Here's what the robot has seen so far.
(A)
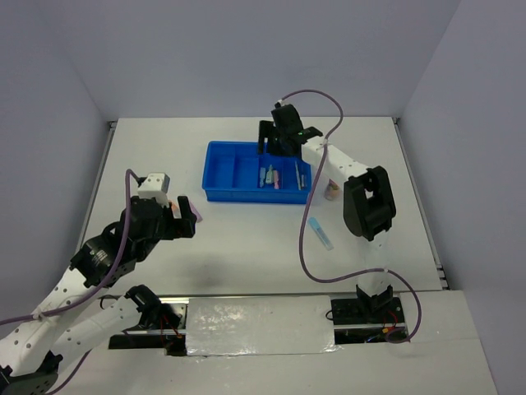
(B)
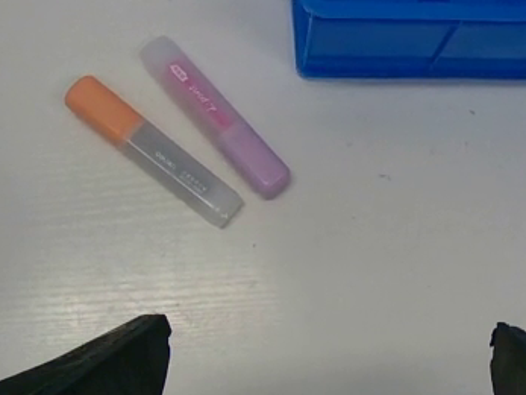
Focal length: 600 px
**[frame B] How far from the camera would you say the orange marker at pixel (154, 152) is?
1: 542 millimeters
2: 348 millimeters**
2

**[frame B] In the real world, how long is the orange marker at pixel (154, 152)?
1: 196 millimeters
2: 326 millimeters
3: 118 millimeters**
3

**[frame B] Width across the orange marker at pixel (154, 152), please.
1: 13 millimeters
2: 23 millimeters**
2

